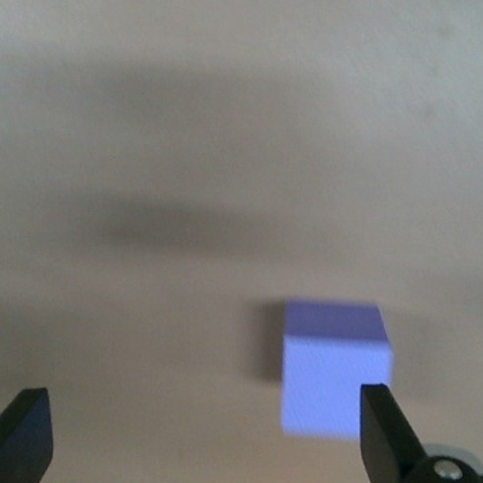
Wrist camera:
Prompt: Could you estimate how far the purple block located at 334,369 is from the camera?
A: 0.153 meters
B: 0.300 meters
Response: B

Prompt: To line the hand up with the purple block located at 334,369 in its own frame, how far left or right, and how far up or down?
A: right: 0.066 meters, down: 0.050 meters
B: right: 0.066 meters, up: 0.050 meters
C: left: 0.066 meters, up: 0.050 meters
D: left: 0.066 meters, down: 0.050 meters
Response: A

